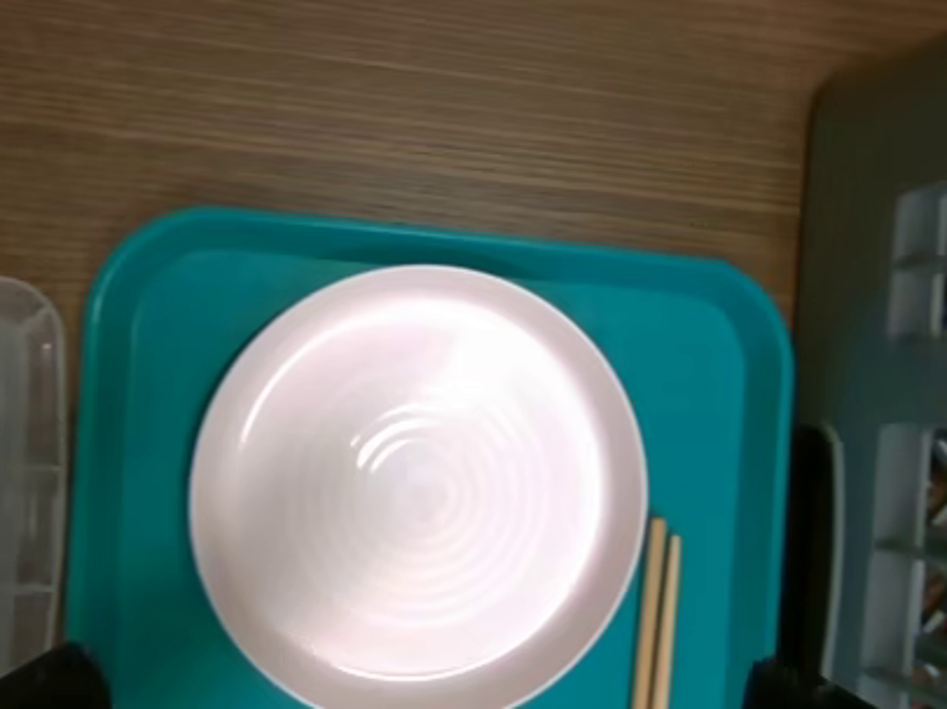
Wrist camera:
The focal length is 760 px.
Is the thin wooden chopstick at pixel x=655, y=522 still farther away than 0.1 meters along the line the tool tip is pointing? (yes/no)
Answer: Yes.
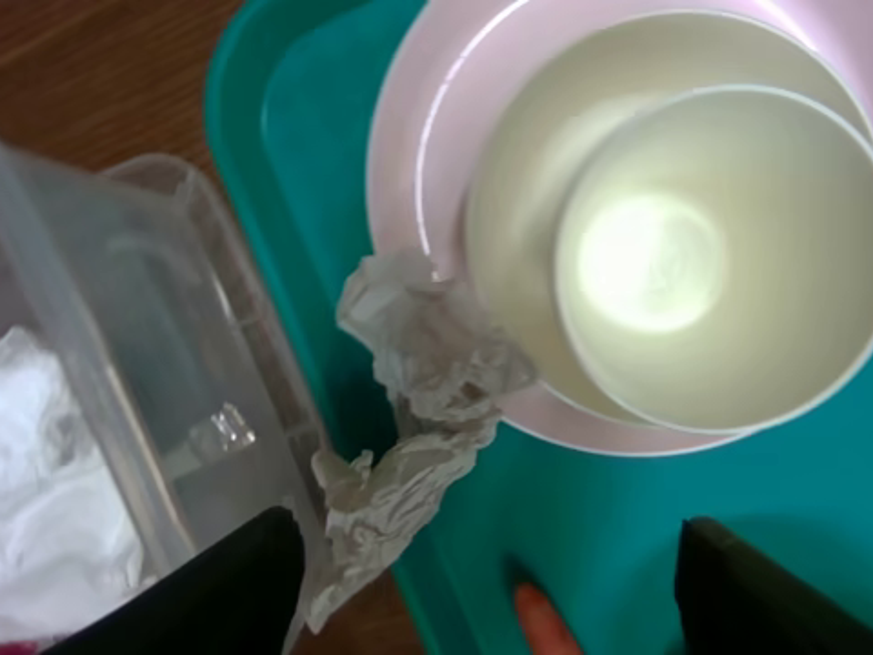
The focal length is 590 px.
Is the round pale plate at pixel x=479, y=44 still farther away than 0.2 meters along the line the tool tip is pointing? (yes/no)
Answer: No.
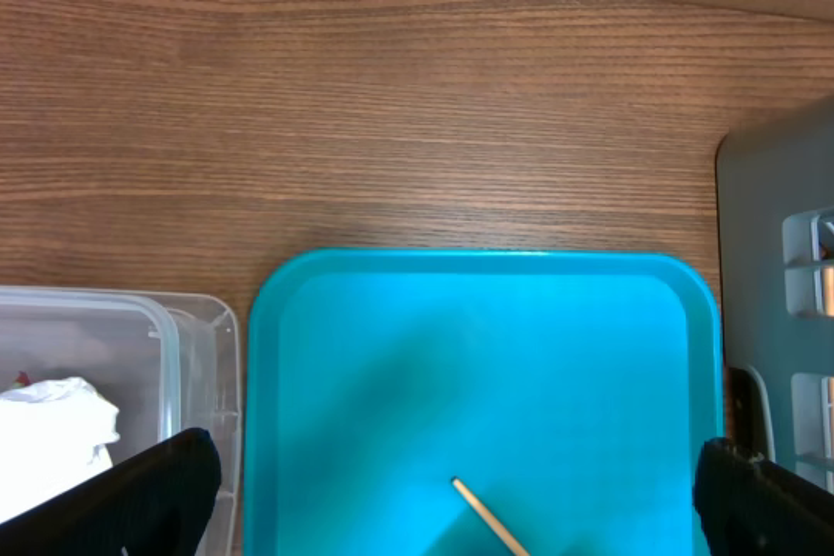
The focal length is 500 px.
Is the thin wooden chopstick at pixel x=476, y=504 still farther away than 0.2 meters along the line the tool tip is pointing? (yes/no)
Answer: No.
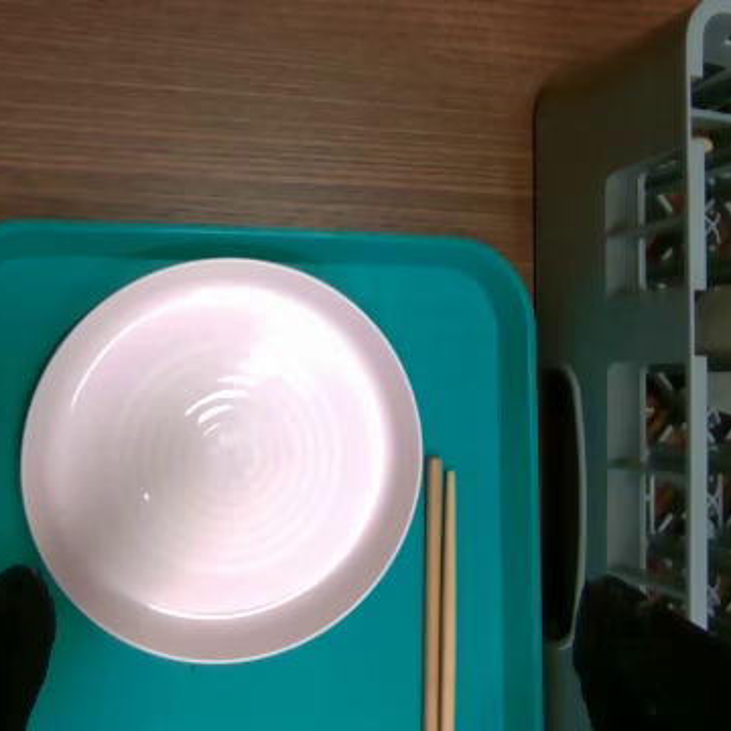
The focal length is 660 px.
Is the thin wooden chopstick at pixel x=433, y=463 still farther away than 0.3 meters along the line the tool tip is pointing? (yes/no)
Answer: No.
